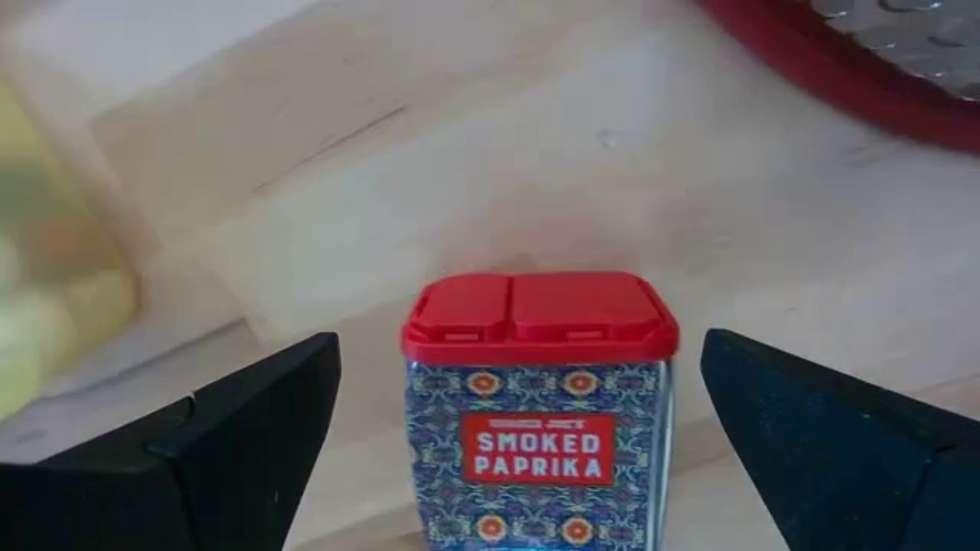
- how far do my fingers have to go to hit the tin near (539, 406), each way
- right: 0.2 centimeters, down: 1.7 centimeters, forward: 0.6 centimeters
